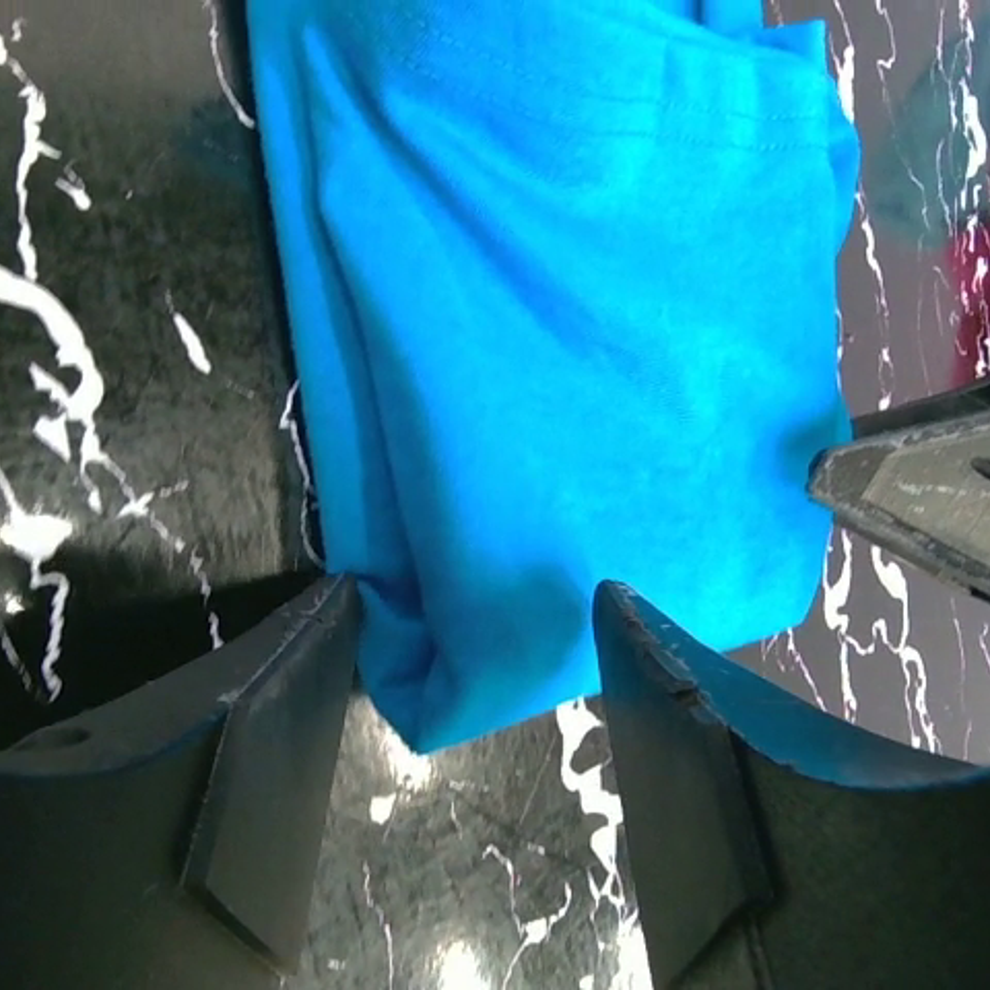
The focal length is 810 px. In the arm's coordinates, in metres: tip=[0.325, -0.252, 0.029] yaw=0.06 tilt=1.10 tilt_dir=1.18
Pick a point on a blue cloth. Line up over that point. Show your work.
Blue cloth: at (564, 215)
Where the gripper would land: (471, 606)
Offset right in the image ≈ 0.018 m
Offset up in the image ≈ 0.077 m
Image right, in the arm's axes = (cos(yaw), sin(yaw)) = (cos(0.06), sin(0.06)) = (0.998, 0.060)
Image up, in the arm's axes = (-sin(yaw), cos(yaw)) = (-0.060, 0.998)
Move = offset right × image right + offset up × image up = 0.018 × (0.998, 0.060) + 0.077 × (-0.060, 0.998) = (0.013, 0.078) m
Target = tip + move = (0.325, -0.252) + (0.013, 0.078) = (0.338, -0.174) m
Length of the move = √(0.013² + 0.078²) = 0.079 m
Lined up to begin with (within 0.02 m)? 0.079 ≥ 0.02, so no
